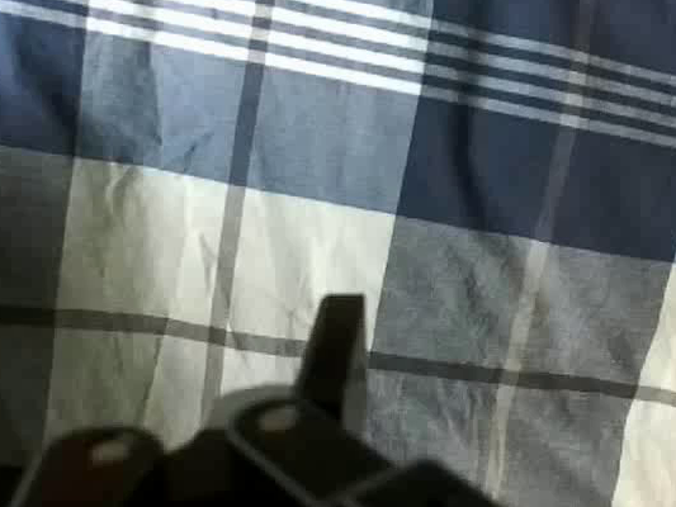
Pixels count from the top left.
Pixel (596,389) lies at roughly 20 inches from the camera.
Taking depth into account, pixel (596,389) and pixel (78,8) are 13 inches apart.
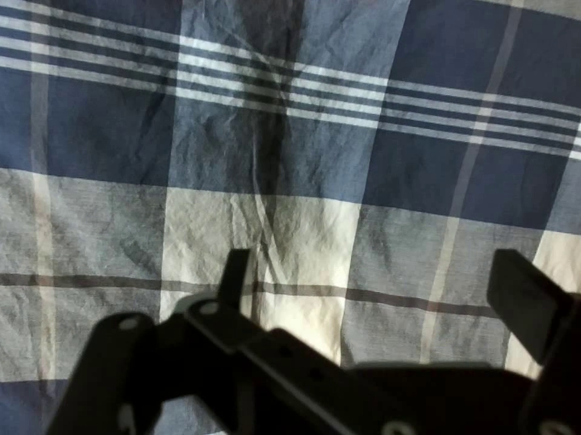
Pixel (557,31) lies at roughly 14 inches from the camera.
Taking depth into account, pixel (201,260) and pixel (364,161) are 6 inches apart.
